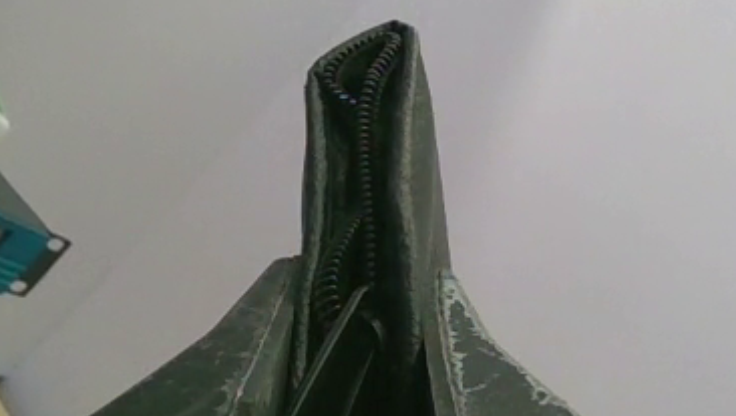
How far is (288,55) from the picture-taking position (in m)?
1.03

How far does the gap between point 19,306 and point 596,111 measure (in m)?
0.69

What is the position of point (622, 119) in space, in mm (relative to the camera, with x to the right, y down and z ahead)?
(271, -94, 902)

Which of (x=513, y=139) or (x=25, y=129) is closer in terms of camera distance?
(x=25, y=129)

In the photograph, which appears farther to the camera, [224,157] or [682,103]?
[224,157]

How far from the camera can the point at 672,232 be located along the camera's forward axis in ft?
2.78

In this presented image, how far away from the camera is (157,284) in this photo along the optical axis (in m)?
1.05

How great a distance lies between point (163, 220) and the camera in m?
1.08

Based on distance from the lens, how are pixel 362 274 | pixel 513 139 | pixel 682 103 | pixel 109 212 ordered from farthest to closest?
pixel 109 212, pixel 513 139, pixel 682 103, pixel 362 274

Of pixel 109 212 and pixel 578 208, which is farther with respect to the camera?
pixel 109 212

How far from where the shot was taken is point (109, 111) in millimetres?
909

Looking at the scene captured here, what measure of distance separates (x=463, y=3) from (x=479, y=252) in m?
0.31

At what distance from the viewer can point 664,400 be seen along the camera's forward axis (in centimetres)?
80.2

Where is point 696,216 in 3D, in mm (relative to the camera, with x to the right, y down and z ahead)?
(327, 8, 842)

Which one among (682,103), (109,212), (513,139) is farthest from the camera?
(109,212)

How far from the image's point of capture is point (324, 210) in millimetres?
129

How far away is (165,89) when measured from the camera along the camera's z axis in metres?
0.94

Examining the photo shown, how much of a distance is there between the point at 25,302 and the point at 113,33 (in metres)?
0.36

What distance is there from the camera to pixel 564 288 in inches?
34.20

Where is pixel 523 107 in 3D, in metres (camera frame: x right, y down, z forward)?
(0.174, -0.112, 0.948)

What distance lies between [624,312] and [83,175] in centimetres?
58.2

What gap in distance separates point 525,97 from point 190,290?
0.45 metres
